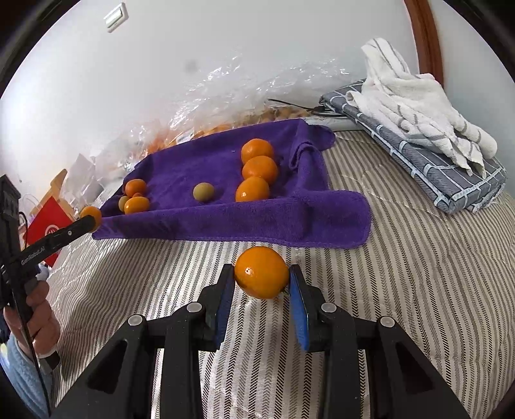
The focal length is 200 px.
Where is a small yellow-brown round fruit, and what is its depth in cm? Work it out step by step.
Location: (204, 191)
Opposite edges: (192, 192), (214, 192)
Size in the image = 214 - 192 = 22 px
Actual size: about 2.6 cm
Depth = focal length * actual size / size in the image = 200 * 2.6 / 22 = 23.6 cm
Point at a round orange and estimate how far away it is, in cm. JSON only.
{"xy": [261, 274], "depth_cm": 10.5}
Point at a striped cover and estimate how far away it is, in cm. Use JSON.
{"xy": [426, 274], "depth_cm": 10.6}
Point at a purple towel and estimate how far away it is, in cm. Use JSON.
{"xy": [303, 214], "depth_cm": 14.7}
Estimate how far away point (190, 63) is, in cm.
36.0
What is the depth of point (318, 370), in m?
0.088
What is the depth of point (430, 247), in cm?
11.9
